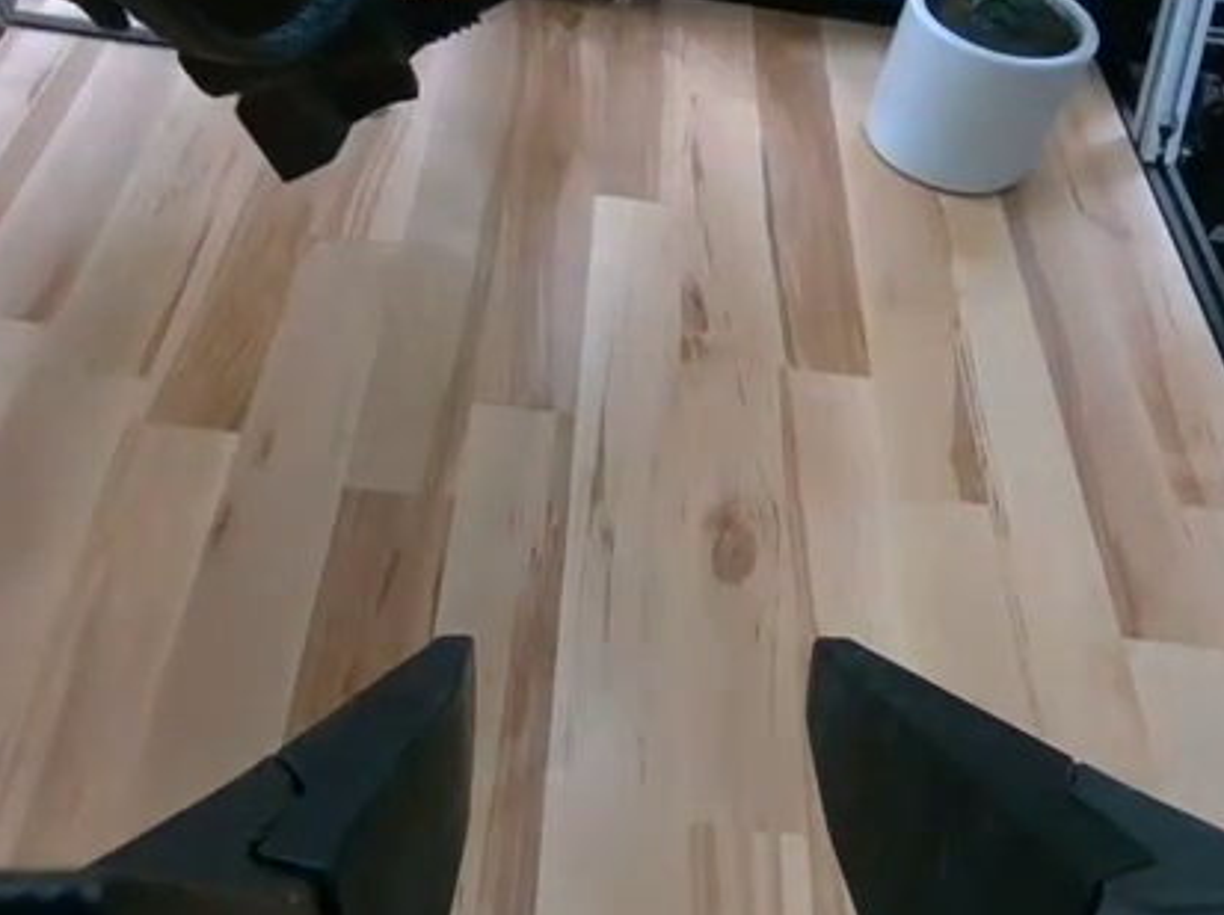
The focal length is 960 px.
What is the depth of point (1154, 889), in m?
0.06
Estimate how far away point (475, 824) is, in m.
0.31
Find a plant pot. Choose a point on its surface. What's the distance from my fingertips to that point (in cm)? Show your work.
Where the fingertips would meet: pixel (661, 688), depth: about 11.0 cm
Plant pot: pixel (964, 108), depth: about 48.0 cm
Forward = object depth - fingertip depth = 48.0 - 11.0 = 37.0 cm
Right of the fingertips: about 18.7 cm
Down from the fingertips: about -22.7 cm
Total distance = sqrt(forward^2 + right^2 + down^2) = sqrt(37.0^2 + 18.7^2 + (-22.7)^2) = 47.3 cm
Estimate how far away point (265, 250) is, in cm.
43.6
